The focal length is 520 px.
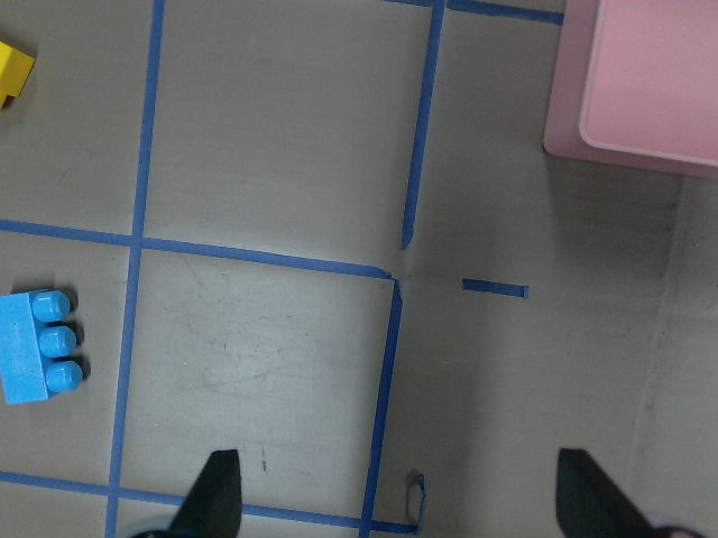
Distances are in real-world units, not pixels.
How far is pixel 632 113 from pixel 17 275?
1.859 ft

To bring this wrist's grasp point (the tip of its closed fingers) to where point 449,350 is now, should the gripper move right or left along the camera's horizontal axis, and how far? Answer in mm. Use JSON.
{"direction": "right", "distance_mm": 67}

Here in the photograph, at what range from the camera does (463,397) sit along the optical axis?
47.8cm

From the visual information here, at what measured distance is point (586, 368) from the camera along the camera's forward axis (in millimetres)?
475

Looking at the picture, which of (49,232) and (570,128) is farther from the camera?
(49,232)

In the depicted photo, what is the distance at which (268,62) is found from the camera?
0.453 metres

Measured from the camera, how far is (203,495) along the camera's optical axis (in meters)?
0.120

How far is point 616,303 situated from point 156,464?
0.449m

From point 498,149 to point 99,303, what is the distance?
38.5 centimetres

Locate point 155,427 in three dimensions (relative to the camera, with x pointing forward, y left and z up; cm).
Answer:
(48.3, 19.2, -14.5)

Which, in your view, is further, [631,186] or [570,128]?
[631,186]

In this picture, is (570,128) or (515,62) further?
(515,62)

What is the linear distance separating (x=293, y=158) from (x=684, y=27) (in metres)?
0.356

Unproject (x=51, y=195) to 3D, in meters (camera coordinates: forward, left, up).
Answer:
(0.465, 0.278, 0.068)

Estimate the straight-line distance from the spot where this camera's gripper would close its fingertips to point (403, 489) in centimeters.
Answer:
35.9

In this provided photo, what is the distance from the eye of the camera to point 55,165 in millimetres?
462

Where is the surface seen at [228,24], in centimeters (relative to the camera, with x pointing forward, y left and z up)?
(45.0, 11.6, 21.4)

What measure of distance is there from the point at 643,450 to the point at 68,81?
61.7 cm

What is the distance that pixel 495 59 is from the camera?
0.451 meters

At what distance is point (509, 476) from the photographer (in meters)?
0.485

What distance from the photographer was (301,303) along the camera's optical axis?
472mm

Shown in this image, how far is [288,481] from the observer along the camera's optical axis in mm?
487

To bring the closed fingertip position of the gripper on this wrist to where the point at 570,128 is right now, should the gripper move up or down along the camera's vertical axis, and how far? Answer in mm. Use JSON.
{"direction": "up", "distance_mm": 162}

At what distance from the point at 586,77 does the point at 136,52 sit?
36.8 centimetres

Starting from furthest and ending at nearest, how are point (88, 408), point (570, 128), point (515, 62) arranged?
point (88, 408), point (515, 62), point (570, 128)

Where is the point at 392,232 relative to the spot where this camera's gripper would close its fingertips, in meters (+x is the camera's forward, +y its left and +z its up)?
(0.305, -0.015, 0.092)

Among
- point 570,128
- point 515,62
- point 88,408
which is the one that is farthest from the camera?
point 88,408
